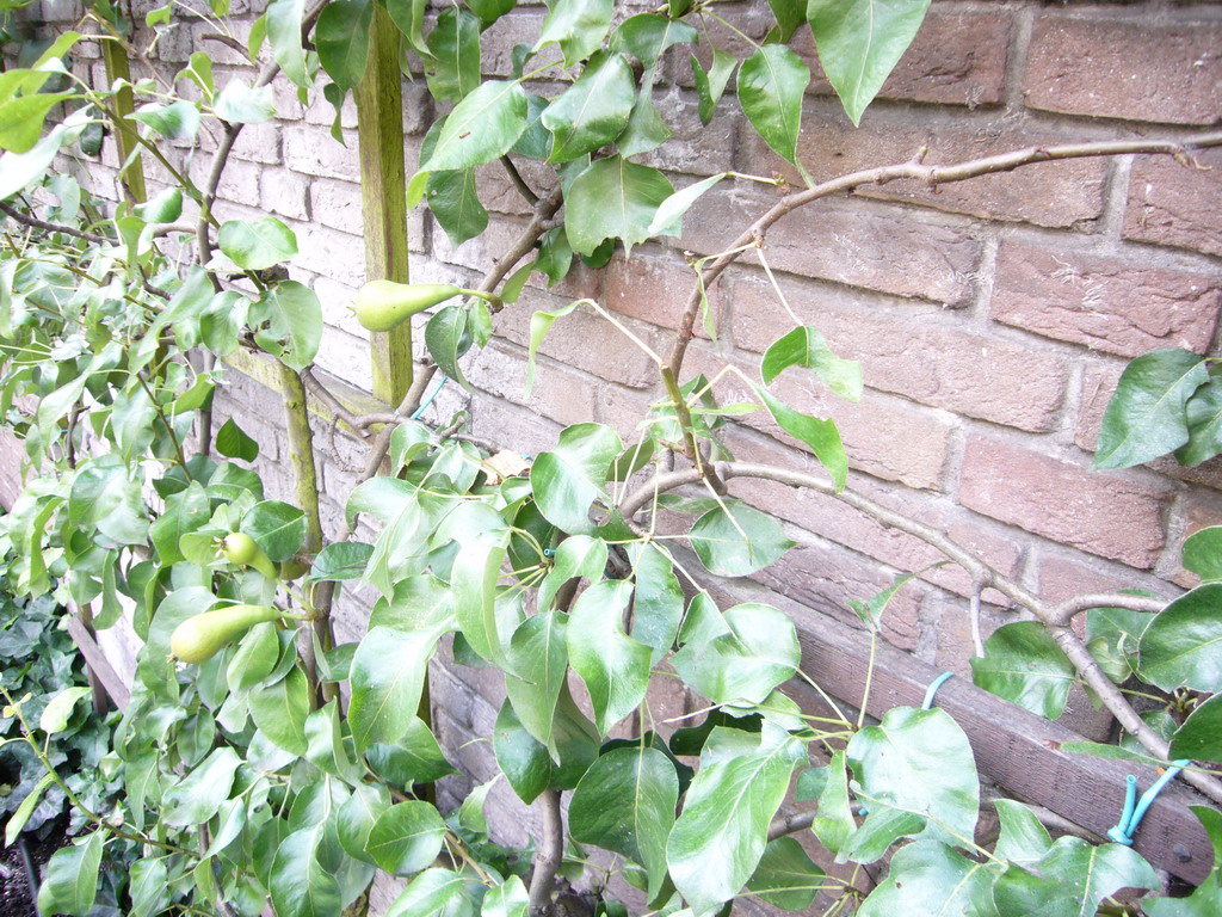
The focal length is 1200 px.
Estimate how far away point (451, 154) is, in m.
0.66
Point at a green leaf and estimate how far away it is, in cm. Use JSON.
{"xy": [628, 807], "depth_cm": 63.1}
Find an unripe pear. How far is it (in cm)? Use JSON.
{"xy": [216, 629], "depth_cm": 75.7}
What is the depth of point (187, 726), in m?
1.01
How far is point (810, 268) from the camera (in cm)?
68.8
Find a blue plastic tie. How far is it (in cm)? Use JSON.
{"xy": [1141, 804], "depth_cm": 55.1}
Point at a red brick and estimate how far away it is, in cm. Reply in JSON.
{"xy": [945, 147], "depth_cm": 61.4}
